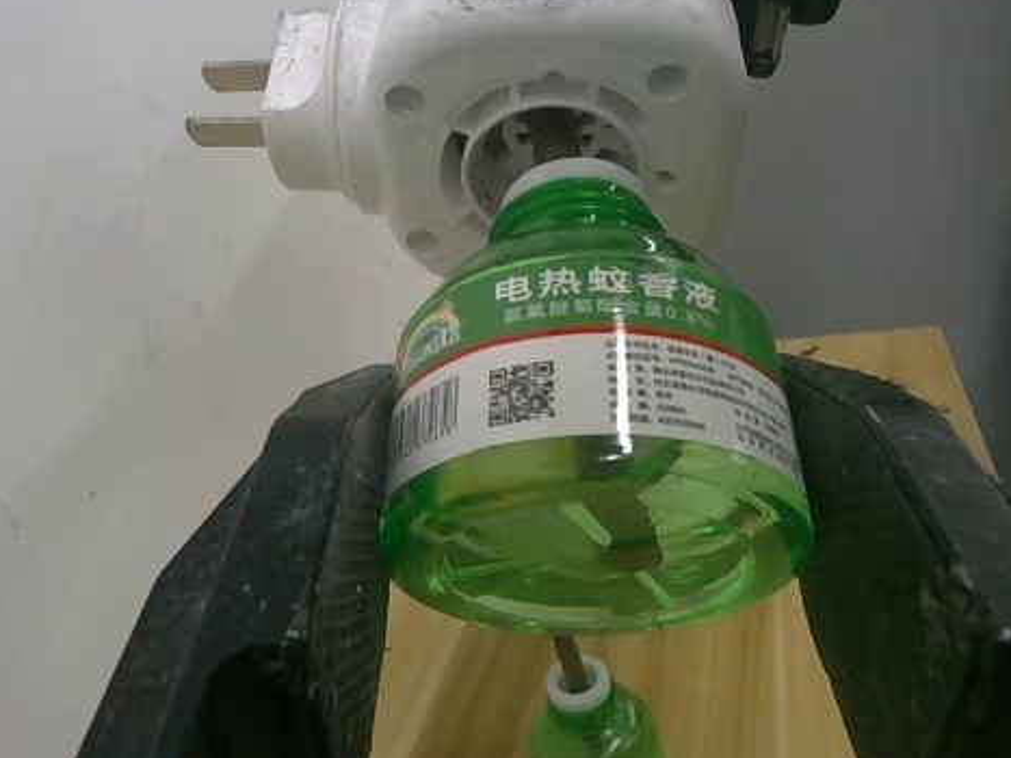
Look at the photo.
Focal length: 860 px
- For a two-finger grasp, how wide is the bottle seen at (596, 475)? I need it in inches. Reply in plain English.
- Best guess: 1.5 inches.
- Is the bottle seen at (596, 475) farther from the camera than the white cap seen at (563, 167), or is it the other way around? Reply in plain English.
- The white cap is deeper.
